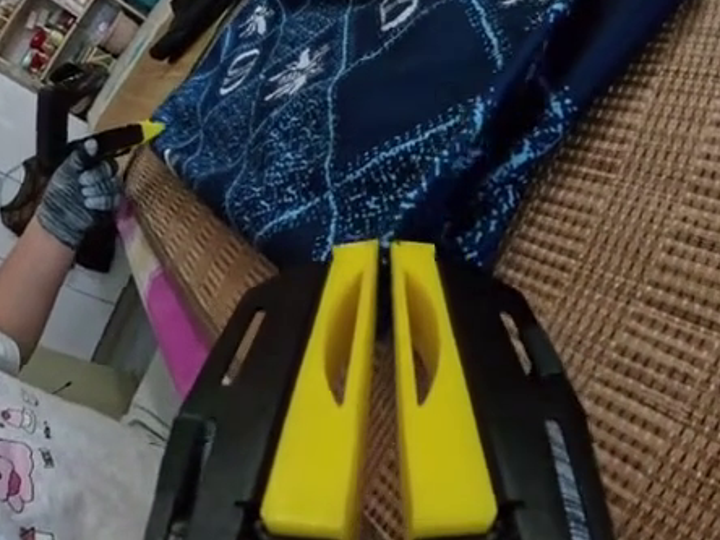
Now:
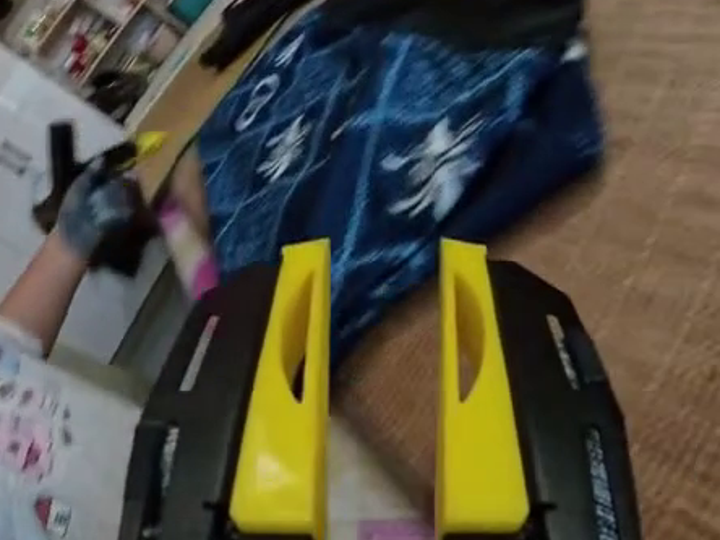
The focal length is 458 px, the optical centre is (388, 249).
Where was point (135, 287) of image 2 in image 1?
[110, 283]
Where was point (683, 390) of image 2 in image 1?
[681, 470]
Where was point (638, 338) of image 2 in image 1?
[630, 407]
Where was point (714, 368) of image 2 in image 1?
[716, 447]
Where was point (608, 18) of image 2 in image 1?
hidden
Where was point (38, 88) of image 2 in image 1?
out of view
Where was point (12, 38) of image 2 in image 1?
out of view
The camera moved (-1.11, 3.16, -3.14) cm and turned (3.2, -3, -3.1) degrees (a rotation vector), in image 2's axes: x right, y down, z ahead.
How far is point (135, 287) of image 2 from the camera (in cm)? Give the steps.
Same point in image 1: (110, 283)
Lens distortion: too large to triangulate
Estimated depth ~ 259.9 cm
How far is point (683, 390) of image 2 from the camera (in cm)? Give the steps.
Same point in image 1: (681, 470)
Lens distortion: too large to triangulate
Estimated depth ~ 14.2 cm
